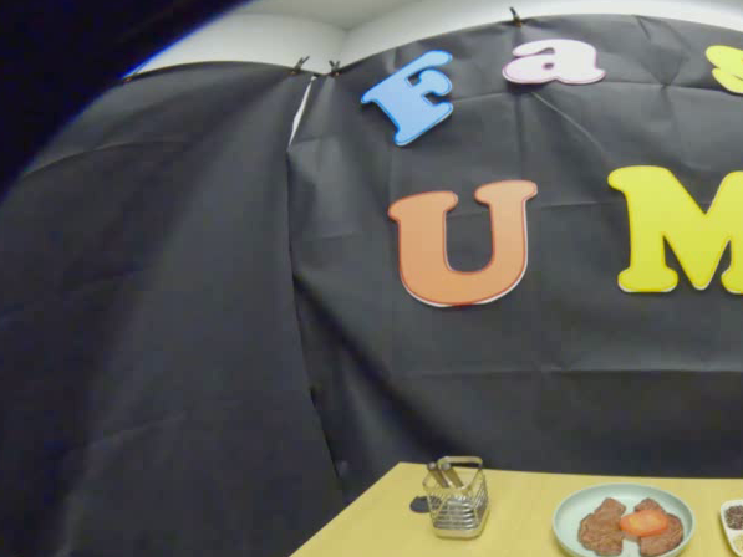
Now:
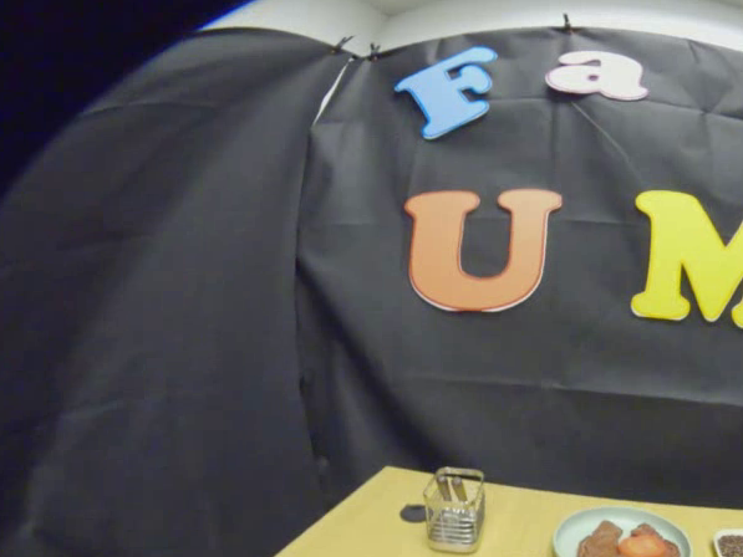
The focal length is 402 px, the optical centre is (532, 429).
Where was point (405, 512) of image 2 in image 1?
[414, 504]
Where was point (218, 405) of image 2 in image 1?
[234, 418]
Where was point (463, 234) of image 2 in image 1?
[446, 232]
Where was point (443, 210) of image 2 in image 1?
[424, 211]
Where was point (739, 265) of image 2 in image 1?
[722, 231]
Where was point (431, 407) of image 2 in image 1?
[437, 401]
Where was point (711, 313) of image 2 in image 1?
[700, 282]
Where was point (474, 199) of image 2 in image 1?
[452, 197]
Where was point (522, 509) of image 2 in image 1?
[526, 492]
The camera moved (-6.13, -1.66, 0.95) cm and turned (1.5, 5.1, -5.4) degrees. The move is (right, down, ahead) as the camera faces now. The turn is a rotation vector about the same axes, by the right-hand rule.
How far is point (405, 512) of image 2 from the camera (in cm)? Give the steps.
Match in image 1: (414, 504)
Lens distortion: too large to triangulate
Estimated depth ≈ 63.1 cm
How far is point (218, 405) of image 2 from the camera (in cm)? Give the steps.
Match in image 1: (234, 418)
Lens distortion: too large to triangulate
Estimated depth ≈ 59.5 cm
